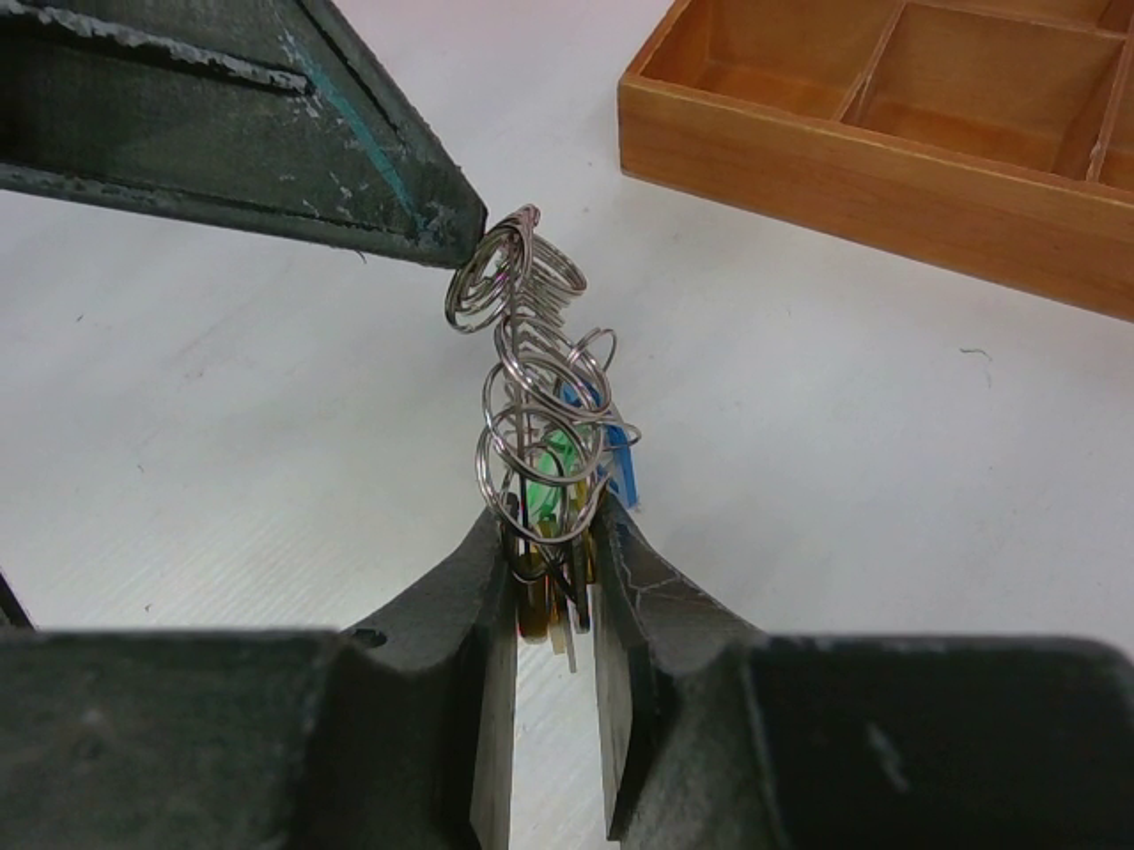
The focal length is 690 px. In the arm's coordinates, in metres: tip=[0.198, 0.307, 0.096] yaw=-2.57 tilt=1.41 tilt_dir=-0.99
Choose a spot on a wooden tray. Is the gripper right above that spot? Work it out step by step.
Wooden tray: at (954, 133)
Going straight down, the gripper lands at: (558, 505)
Offset right in the picture ~ 0.170 m
Offset up in the picture ~ 0.205 m
Picture right, in the arm's axes = (cos(yaw), sin(yaw)) = (cos(-2.57), sin(-2.57)) = (-0.841, -0.541)
Picture up, in the arm's axes = (-sin(yaw), cos(yaw)) = (0.541, -0.841)
Move = offset right * picture right + offset up * picture up = 0.170 * (-0.841, -0.541) + 0.205 * (0.541, -0.841) = (-0.032, -0.264) m
New position = tip + move = (0.198, 0.307) + (-0.032, -0.264) = (0.166, 0.043) m
Distance to move = sqrt((-0.032)**2 + (-0.264)**2) = 0.266 m
Lined up (within 0.02 m)? 0.266 >= 0.02, so no
